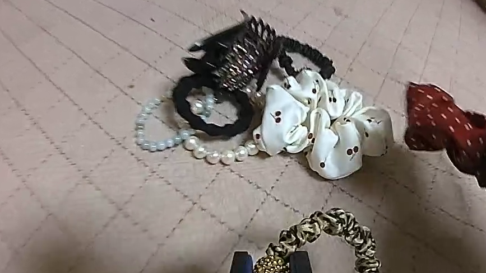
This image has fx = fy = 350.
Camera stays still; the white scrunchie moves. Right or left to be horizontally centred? Left
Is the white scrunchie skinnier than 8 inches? Yes
